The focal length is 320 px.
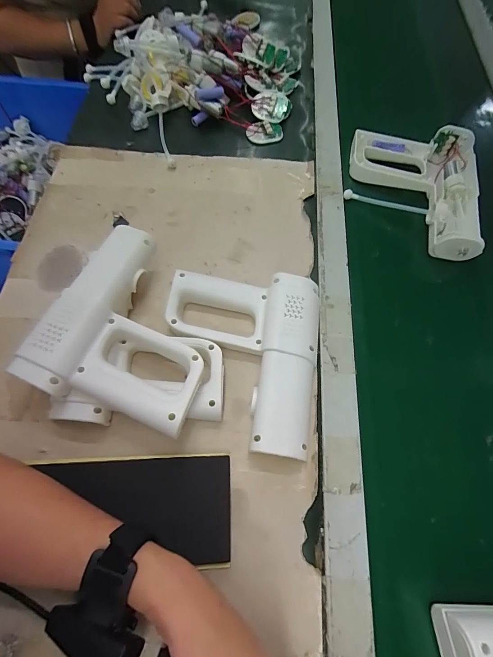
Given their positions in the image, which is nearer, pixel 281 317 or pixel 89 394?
pixel 89 394

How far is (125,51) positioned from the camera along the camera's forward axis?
1.614ft

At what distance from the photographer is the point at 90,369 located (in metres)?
0.320

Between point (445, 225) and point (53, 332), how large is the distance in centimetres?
49.1

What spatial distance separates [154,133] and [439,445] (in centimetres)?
60.4

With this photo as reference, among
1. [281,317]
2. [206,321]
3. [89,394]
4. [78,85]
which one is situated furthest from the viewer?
[78,85]

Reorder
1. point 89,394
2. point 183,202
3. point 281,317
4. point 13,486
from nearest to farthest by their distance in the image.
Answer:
point 13,486 → point 89,394 → point 281,317 → point 183,202

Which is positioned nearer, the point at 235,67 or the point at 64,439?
the point at 64,439

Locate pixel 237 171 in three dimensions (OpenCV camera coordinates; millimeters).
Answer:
(-14, -236, 488)

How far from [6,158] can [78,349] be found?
59.0 centimetres

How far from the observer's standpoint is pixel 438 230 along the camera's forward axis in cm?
43.7

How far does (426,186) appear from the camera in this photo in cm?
47.3

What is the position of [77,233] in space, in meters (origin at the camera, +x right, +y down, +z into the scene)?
(-0.237, -0.134, 0.455)

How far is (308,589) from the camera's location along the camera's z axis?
0.972ft

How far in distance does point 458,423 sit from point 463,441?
0.020 meters

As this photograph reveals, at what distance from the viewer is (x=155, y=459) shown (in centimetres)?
32.9

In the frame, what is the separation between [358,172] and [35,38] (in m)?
0.735

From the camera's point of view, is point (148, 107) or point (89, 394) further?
point (148, 107)

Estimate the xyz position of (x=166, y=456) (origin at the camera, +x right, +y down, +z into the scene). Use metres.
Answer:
(-0.083, 0.132, 0.334)

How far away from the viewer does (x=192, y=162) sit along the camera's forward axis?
50.0 cm

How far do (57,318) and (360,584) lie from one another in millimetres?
384

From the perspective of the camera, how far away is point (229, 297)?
0.393 m

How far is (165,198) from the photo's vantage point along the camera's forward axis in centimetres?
46.7
